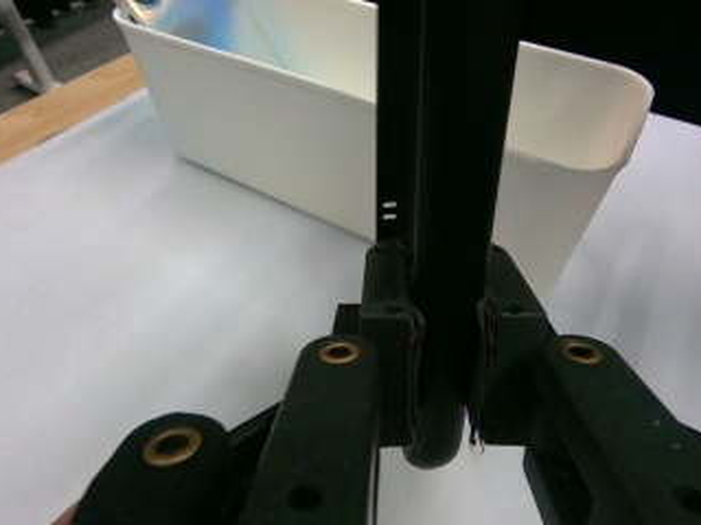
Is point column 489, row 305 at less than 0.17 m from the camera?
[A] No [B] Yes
B

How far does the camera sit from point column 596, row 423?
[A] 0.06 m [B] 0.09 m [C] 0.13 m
A

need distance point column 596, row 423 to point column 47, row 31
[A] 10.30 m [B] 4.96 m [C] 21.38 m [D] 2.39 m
D

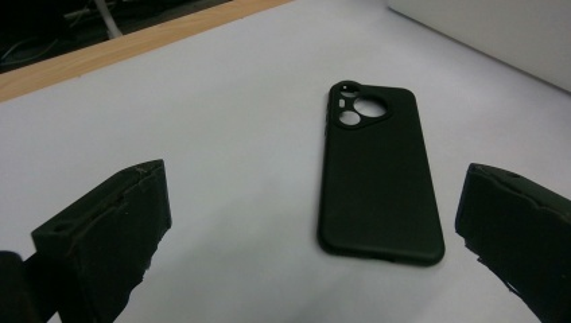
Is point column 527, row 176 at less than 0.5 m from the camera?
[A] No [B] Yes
B

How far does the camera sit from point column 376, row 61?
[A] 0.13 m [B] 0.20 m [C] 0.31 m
C

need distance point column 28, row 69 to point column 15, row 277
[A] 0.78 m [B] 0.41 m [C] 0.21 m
B

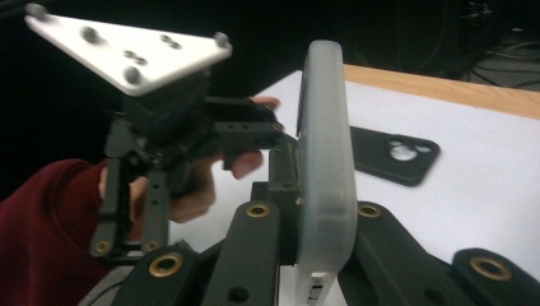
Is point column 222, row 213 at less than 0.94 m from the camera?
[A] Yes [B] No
A

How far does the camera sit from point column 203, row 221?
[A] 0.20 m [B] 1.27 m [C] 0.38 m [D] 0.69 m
C

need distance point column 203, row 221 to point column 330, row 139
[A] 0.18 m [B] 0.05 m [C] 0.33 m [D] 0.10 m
C

